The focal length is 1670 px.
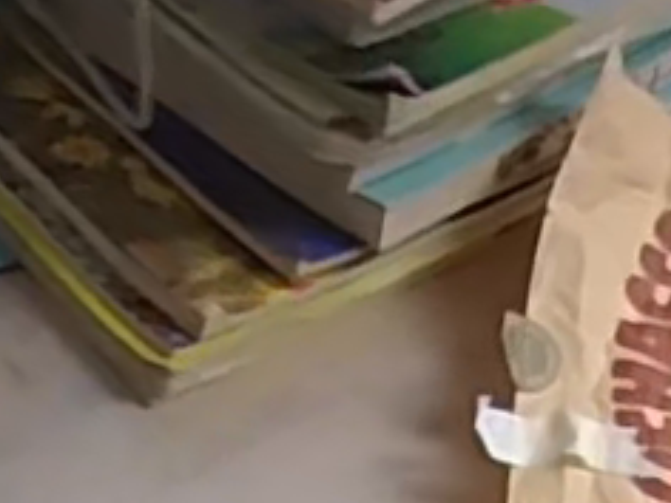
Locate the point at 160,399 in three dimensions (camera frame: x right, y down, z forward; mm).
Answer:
(-51, 43, 483)

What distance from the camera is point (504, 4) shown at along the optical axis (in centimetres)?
51.0

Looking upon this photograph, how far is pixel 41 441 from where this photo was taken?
18.57 inches

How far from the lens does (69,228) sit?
0.526 metres

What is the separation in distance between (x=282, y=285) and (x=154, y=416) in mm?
55

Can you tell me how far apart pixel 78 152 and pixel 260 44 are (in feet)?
0.282

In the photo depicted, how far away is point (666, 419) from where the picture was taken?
462mm

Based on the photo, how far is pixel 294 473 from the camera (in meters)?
0.465

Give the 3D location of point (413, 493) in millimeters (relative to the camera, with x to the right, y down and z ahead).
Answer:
(22, 67, 461)

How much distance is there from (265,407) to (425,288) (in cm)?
6.7

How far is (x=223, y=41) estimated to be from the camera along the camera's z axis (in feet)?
1.639

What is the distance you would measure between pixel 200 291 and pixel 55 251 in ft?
0.190

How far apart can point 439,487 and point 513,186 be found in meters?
0.113

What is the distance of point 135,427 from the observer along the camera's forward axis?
47.7 centimetres

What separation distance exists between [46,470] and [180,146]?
0.429ft

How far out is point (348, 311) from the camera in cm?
50.2

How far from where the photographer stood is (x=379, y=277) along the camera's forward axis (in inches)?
19.89

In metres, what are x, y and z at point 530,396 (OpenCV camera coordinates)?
(0.054, 0.040, 0.463)
